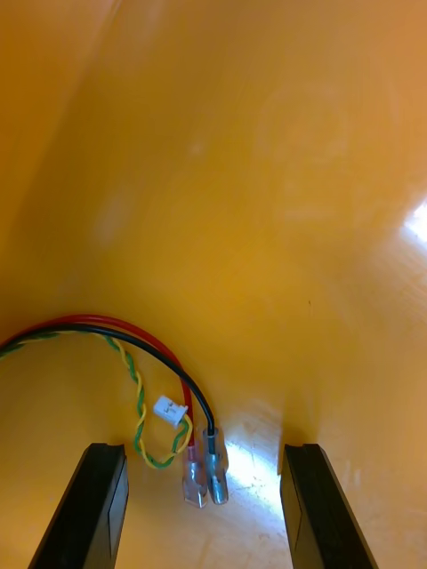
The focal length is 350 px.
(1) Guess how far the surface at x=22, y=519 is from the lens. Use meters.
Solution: 0.122 meters
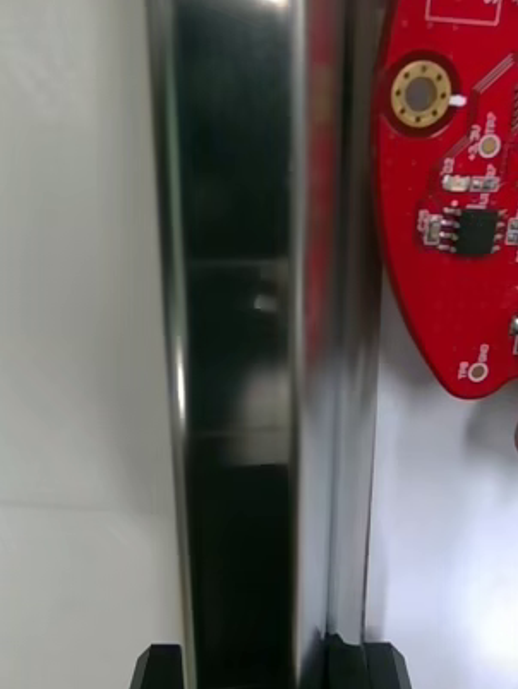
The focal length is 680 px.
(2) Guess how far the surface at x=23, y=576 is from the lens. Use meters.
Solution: 0.128 meters
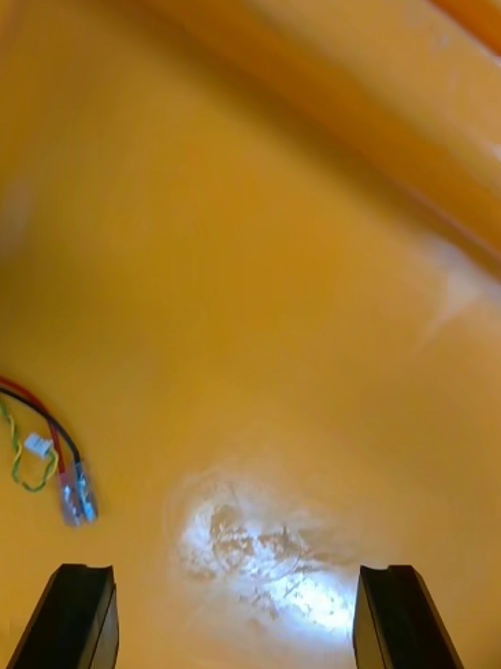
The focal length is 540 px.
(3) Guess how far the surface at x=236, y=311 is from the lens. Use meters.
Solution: 0.169 meters
